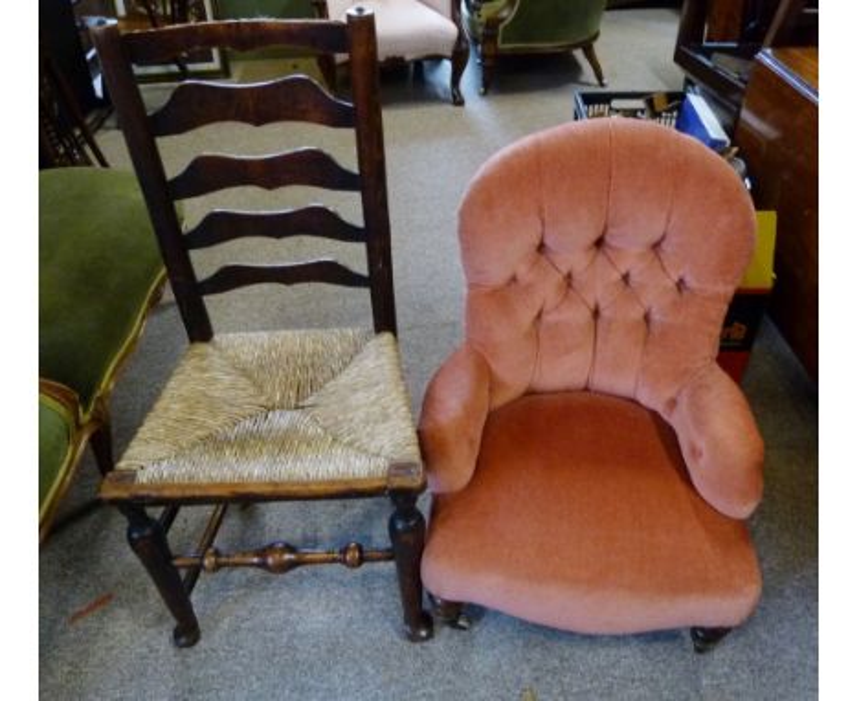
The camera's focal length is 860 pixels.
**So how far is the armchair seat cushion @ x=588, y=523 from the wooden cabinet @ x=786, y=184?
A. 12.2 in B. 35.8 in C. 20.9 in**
B. 35.8 in

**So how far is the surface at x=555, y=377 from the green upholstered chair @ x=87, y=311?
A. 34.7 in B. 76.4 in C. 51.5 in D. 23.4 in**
A. 34.7 in

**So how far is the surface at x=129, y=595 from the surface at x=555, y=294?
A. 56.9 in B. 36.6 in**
B. 36.6 in

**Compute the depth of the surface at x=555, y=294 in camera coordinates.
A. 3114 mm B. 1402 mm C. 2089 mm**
B. 1402 mm

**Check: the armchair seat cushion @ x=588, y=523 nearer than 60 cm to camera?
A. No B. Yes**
A. No

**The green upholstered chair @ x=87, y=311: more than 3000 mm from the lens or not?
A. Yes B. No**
B. No

